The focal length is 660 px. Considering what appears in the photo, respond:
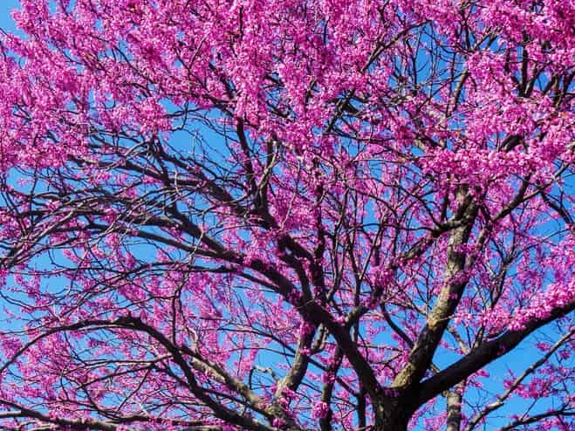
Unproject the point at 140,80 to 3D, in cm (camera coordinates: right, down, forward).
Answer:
(-104, -94, 474)

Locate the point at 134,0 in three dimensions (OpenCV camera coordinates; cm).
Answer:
(-112, -156, 495)

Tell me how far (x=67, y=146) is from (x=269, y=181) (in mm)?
1378

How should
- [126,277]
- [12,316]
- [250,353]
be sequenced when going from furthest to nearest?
[250,353], [12,316], [126,277]

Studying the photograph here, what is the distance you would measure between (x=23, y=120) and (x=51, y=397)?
259 cm

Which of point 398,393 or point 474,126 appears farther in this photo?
point 398,393

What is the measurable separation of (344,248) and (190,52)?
5.56ft

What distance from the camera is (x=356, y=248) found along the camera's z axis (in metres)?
6.01

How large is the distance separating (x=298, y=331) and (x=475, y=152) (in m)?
2.83

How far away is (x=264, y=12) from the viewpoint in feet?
13.8

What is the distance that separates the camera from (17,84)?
187 inches

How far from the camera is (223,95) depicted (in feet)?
15.2

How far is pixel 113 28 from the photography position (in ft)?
15.5

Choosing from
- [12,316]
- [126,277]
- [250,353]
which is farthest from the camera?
[250,353]

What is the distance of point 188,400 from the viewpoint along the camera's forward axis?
561cm

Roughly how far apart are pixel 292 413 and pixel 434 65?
3048mm

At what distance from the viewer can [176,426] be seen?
197 inches

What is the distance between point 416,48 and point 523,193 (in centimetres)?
168

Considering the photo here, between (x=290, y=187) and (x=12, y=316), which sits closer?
(x=290, y=187)

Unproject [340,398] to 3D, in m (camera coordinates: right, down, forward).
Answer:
(0.51, 1.74, 6.20)

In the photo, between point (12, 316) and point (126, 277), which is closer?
point (126, 277)

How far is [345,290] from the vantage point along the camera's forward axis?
6.84m

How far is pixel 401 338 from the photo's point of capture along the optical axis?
587 cm
